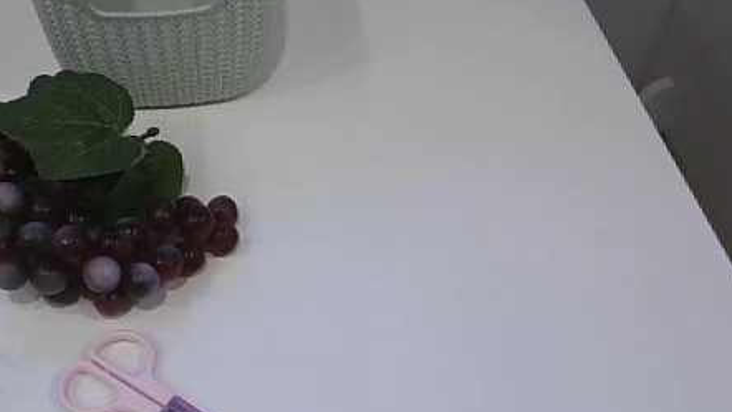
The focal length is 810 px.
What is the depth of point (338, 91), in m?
0.533
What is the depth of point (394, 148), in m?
0.498
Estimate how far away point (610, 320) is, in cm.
41.5
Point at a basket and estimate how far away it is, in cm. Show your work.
Pixel: (151, 7)
Edge pixels: (40, 19), (284, 19)
Size in the image = 284 - 40 = 244 px
True size: about 14.5 cm
Depth = focal length * true size / size in the image = 810 * 14.5 / 244 = 48.1 cm
